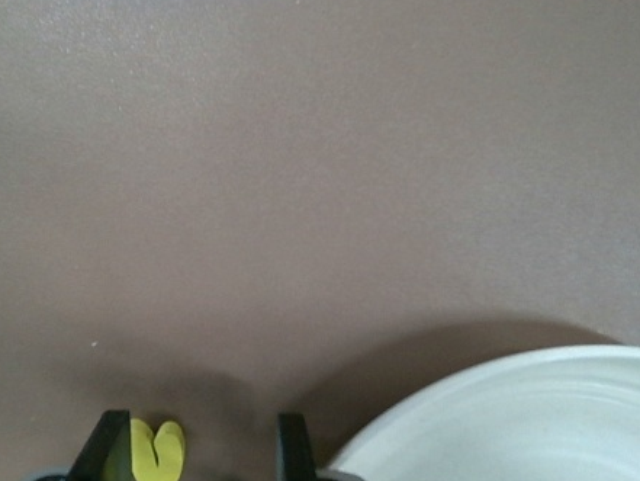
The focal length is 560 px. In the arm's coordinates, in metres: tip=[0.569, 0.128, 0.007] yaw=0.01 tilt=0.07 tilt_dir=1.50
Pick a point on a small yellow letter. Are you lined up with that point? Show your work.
Small yellow letter: pixel (156, 455)
Where the gripper would land: (208, 430)
Offset right in the picture ≈ -0.016 m
Offset up in the picture ≈ -0.006 m
Picture right, in the arm's axes = (cos(yaw), sin(yaw)) = (cos(0.01), sin(0.01)) = (1.000, 0.010)
Picture up, in the arm's axes = (-sin(yaw), cos(yaw)) = (-0.010, 1.000)
Move = offset right × picture right + offset up × picture up = -0.016 × (1.000, 0.010) + (-0.006) × (-0.010, 1.000) = (-0.016, -0.006) m
Target = tip + move = (0.569, 0.128) + (-0.016, -0.006) = (0.553, 0.122) m
Length of the move = √((-0.016)² + (-0.006)²) = 0.017 m
Lined up (within 0.02 m)? 0.017 < 0.02, so yes
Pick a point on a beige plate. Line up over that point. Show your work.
Beige plate: pixel (530, 459)
Where the gripper would land: (208, 430)
Offset right in the picture ≈ 0.100 m
Offset up in the picture ≈ -0.010 m
Picture right, in the arm's axes = (cos(yaw), sin(yaw)) = (cos(0.01), sin(0.01)) = (1.000, 0.010)
Picture up, in the arm's axes = (-sin(yaw), cos(yaw)) = (-0.010, 1.000)
Move = offset right × picture right + offset up × picture up = 0.100 × (1.000, 0.010) + (-0.010) × (-0.010, 1.000) = (0.100, -0.009) m
Target = tip + move = (0.569, 0.128) + (0.100, -0.009) = (0.669, 0.119) m
Length of the move = √(0.100² + (-0.009)²) = 0.100 m
Already lined up (within 0.02 m)? 0.100 ≥ 0.02, so no
